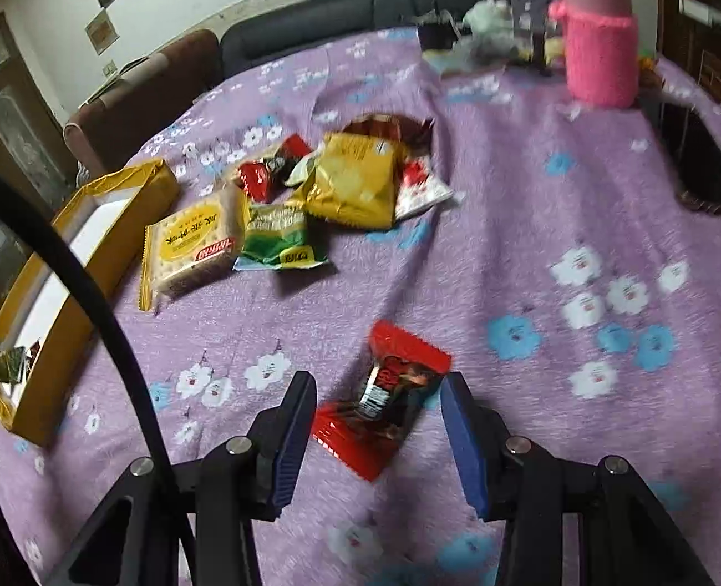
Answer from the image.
distance from camera to the surface at (x=233, y=44)? In centimeters, please. Tell me briefly.
Seen from the camera, the surface at (x=233, y=44) lies at a depth of 123.0 centimeters.
Distance of the surface at (x=407, y=306) relative to the surface at (x=594, y=407)? In centimeters, please. Tell me briefly.
Straight-line distance, the surface at (x=594, y=407) to the surface at (x=407, y=306): 10.0 centimeters.
depth of the surface at (x=352, y=1)
In centimeters, please. Tell me briefly.
Looking through the camera, the surface at (x=352, y=1) is about 101.7 centimeters away.
